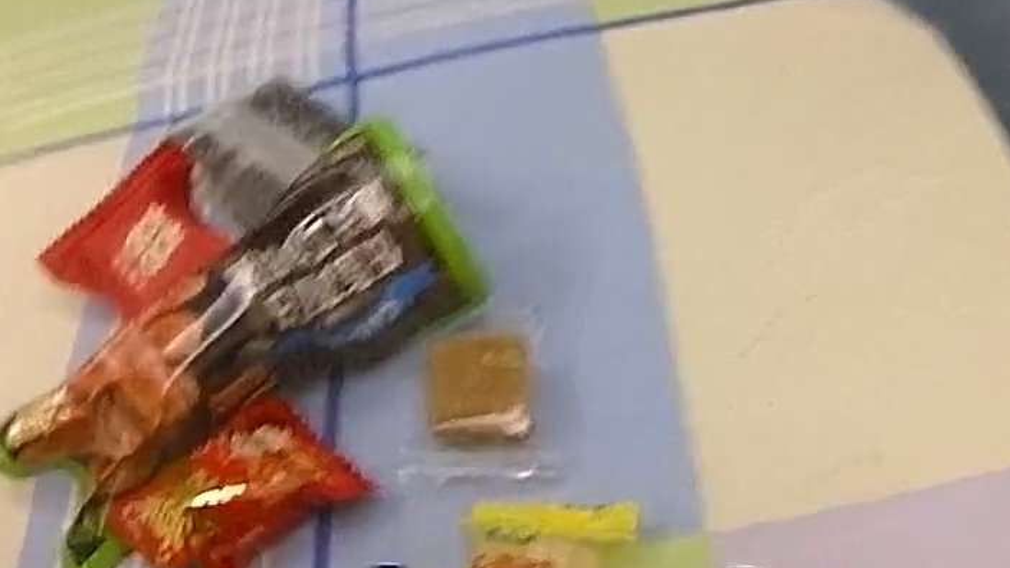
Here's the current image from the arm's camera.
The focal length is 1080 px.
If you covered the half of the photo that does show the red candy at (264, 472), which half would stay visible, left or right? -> right
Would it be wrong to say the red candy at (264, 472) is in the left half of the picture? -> no
